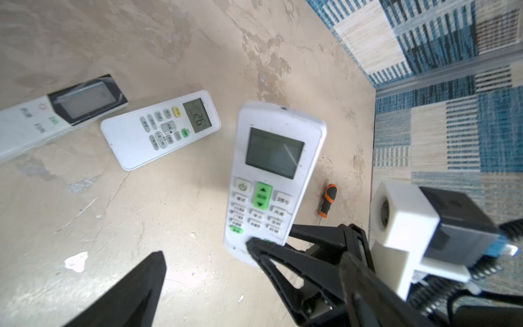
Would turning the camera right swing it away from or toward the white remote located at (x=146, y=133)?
away from
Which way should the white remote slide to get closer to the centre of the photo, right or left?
right
